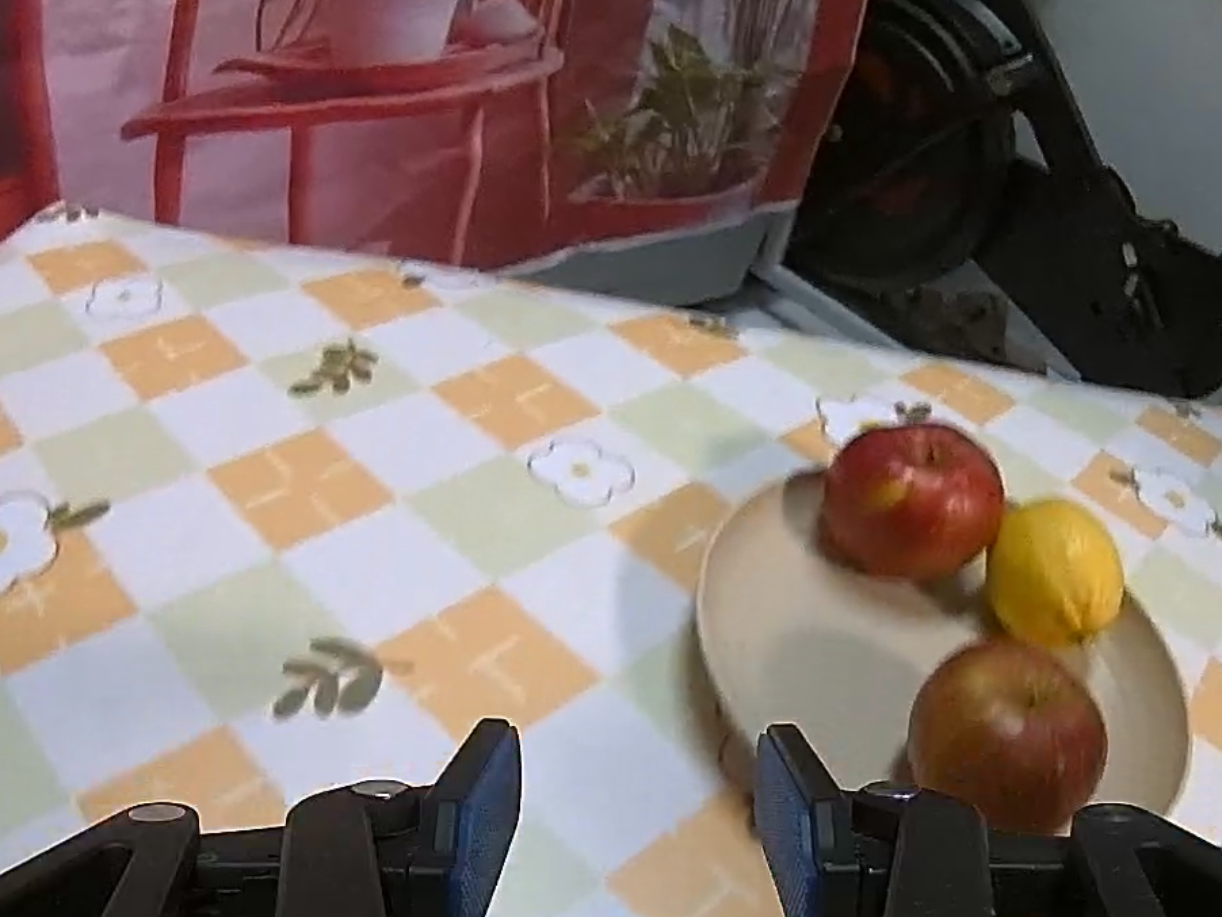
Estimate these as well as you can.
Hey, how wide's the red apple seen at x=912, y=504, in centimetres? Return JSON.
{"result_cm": 7.0}
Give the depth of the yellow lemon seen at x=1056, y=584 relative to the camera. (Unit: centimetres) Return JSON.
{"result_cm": 34.9}
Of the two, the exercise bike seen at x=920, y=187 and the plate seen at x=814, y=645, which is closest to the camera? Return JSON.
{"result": "plate"}
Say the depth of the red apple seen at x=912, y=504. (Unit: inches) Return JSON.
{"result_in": 14.1}
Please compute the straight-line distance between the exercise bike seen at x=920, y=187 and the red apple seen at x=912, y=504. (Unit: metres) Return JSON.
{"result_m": 1.148}
